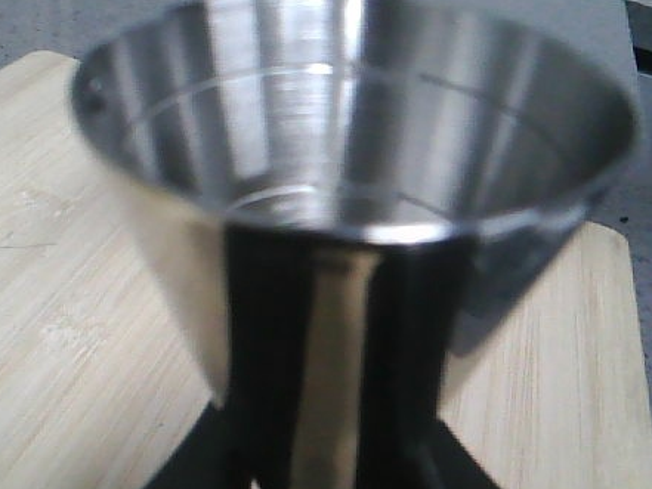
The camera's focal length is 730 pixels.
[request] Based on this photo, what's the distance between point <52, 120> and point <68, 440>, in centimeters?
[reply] 15.5 centimeters
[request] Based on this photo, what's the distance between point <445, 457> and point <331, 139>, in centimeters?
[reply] 4.1 centimeters
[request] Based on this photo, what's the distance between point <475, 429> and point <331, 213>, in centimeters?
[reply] 14.1 centimeters
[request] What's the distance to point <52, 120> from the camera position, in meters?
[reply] 0.293 meters
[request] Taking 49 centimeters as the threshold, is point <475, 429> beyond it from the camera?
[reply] no
